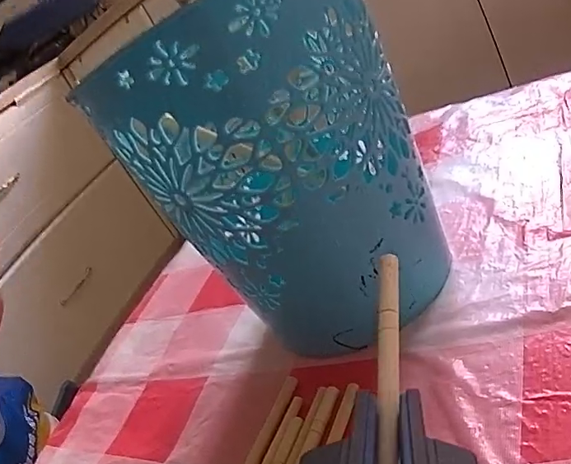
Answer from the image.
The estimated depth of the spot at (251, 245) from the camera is 20 centimeters.
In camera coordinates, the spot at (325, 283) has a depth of 20 centimeters.
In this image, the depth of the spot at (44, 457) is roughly 29 centimeters.
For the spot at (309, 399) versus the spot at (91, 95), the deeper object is the spot at (309, 399).
